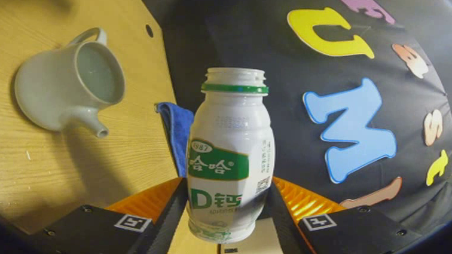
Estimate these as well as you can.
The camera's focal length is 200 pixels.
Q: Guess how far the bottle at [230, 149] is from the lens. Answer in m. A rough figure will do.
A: roughly 0.11 m
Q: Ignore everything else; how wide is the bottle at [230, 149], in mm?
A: roughly 55 mm
